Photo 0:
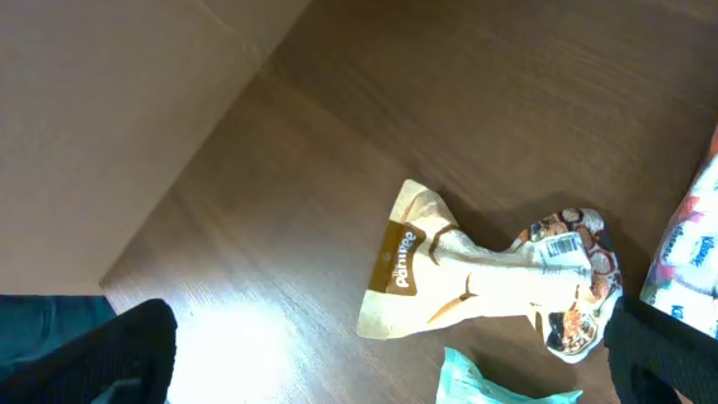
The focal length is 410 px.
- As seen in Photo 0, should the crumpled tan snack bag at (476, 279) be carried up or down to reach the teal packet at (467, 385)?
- Down.
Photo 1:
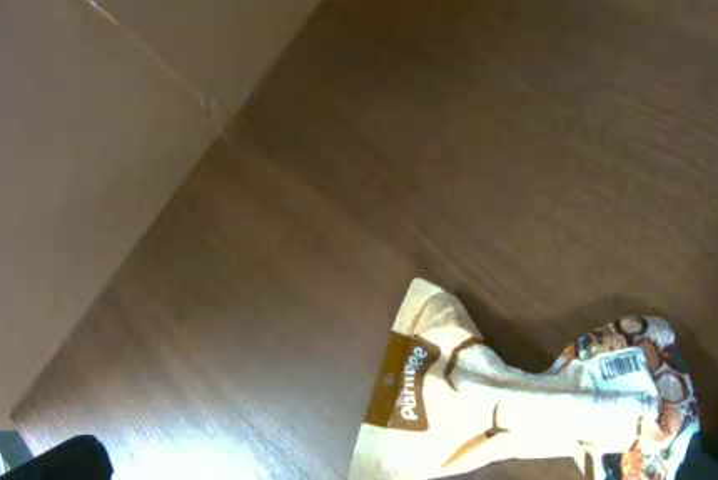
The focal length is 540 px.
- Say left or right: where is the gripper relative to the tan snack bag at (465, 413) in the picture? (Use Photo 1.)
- Left.
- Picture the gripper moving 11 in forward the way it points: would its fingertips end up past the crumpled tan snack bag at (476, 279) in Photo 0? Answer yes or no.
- Yes.
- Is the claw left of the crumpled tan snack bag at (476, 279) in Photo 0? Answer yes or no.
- Yes.
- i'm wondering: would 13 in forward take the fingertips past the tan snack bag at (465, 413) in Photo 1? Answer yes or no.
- Yes.
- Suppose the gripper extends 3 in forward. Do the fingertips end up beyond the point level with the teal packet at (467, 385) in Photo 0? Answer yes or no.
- No.
